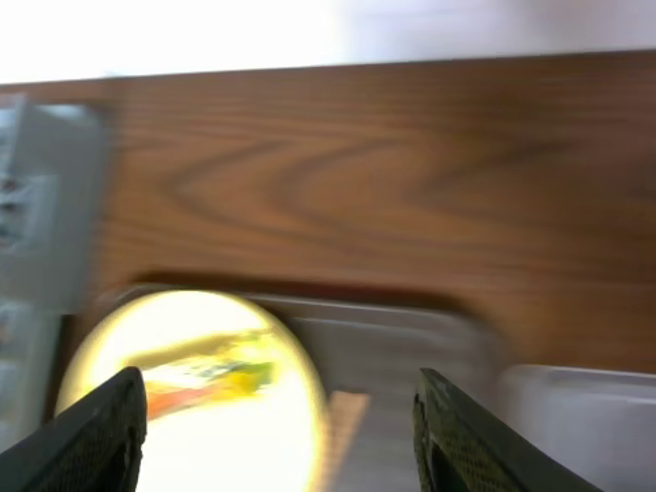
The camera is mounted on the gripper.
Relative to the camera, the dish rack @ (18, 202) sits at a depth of 13 inches.
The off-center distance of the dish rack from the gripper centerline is 7 inches left.
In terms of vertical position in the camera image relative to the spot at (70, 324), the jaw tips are further down.
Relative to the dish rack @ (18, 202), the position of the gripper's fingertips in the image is lower.
